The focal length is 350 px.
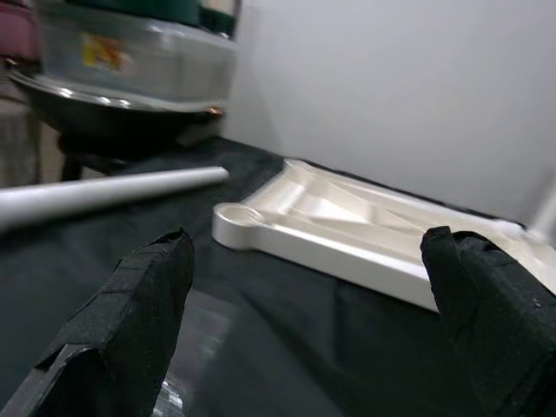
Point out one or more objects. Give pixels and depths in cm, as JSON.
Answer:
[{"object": "leg", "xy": [104, 192], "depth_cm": 42.7}]

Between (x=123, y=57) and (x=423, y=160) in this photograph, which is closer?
(x=123, y=57)

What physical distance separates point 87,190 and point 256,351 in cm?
27.7

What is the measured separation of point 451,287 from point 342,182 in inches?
23.54

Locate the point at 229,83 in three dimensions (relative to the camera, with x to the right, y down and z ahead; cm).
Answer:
(-13.2, -31.4, 90.2)

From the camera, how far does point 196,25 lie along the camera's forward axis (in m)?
0.751

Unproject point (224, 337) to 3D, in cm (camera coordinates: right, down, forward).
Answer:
(-4.7, 10.9, 29.0)

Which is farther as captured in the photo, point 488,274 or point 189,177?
point 189,177

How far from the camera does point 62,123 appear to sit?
0.648 m

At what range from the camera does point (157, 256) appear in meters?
0.083

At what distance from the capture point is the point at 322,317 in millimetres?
342

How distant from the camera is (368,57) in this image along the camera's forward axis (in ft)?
2.727

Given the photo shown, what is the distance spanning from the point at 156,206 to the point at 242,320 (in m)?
0.231

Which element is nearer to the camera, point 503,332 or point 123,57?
point 503,332

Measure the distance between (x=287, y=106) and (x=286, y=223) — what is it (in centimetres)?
52.9

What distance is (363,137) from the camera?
0.881 m

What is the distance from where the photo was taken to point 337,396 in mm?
264

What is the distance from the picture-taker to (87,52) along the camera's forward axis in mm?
654
